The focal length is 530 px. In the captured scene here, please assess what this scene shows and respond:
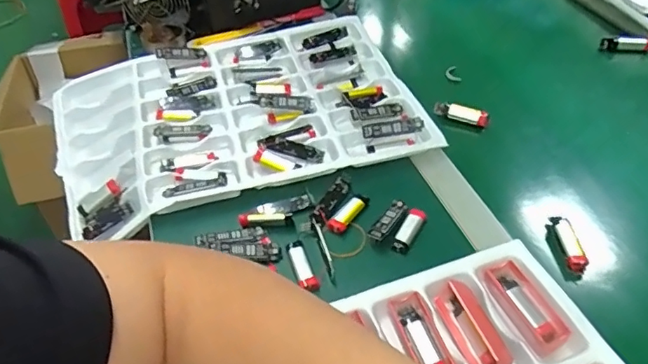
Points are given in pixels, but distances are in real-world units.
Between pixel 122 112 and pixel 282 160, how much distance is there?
24.6 cm

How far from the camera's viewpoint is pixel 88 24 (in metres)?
2.33

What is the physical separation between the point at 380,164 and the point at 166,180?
241mm

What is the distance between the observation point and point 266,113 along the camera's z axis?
2.196ft

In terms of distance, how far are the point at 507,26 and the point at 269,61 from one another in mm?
740

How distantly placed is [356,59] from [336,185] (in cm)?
26.1

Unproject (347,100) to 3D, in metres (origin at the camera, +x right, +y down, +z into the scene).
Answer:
(0.031, -0.106, 0.688)

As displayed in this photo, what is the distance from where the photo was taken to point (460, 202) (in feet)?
1.84

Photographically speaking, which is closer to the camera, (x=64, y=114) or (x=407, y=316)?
(x=407, y=316)

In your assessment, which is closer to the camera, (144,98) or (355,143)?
(355,143)

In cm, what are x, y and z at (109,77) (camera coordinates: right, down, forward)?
(-30.4, -14.8, 74.6)

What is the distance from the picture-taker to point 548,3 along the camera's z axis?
119.5 cm

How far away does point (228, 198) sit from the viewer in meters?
0.57

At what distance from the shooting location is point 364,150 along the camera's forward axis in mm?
625

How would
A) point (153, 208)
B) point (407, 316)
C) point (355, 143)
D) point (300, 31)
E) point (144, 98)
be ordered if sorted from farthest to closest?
point (300, 31), point (144, 98), point (355, 143), point (153, 208), point (407, 316)

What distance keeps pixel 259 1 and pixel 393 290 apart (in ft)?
1.93

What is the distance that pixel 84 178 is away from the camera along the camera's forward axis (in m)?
0.66

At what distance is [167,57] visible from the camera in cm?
75.9

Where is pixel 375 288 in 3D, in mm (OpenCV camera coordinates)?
(45, 93, 459)

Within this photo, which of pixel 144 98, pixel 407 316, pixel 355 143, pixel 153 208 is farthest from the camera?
pixel 144 98

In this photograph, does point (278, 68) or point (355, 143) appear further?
point (278, 68)

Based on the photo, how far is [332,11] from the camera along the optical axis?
89.8cm

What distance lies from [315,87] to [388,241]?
0.924 ft
